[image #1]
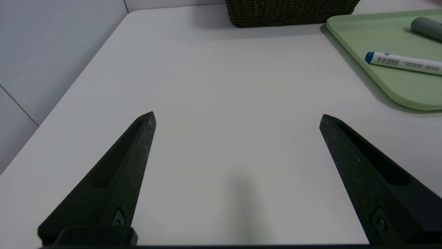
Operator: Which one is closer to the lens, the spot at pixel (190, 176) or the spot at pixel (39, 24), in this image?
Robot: The spot at pixel (190, 176).
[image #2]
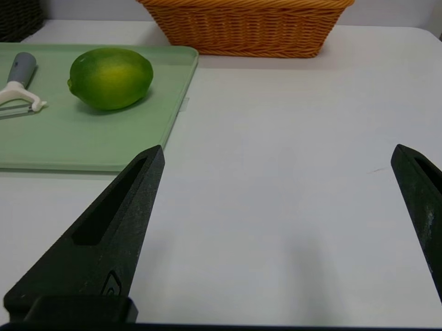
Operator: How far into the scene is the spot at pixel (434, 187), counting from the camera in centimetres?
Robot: 8 cm.
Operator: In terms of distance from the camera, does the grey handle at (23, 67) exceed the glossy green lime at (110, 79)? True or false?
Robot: True.
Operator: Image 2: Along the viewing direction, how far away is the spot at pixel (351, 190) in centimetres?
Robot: 24 cm.
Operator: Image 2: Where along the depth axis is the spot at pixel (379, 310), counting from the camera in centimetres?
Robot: 17 cm.
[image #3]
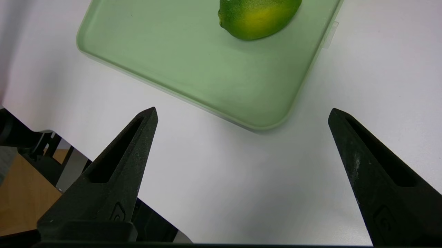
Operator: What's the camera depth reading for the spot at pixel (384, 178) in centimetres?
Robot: 7 cm.
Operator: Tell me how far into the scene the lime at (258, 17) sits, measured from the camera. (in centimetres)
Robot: 21 cm.
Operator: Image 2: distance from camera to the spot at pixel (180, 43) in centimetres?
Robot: 45 cm.
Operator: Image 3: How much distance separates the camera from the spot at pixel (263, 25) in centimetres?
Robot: 22 cm.
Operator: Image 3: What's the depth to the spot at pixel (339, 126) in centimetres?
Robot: 11 cm.
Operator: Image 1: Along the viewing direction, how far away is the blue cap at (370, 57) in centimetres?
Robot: 31 cm.
